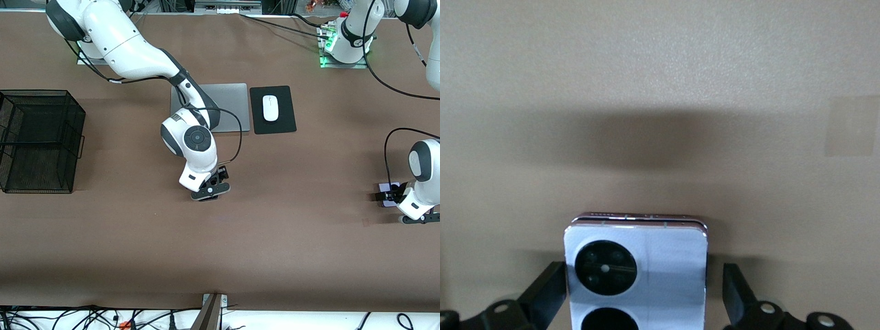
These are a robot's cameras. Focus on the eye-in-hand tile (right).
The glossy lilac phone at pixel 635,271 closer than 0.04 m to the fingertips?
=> Yes.
